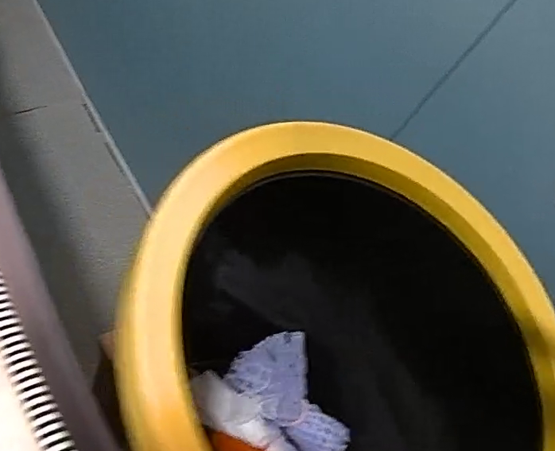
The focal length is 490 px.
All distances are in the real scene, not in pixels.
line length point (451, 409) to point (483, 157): 211 mm
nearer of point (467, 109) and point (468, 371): point (468, 371)
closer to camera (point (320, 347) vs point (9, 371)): point (9, 371)
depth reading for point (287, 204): 289 mm
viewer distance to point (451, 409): 326 mm
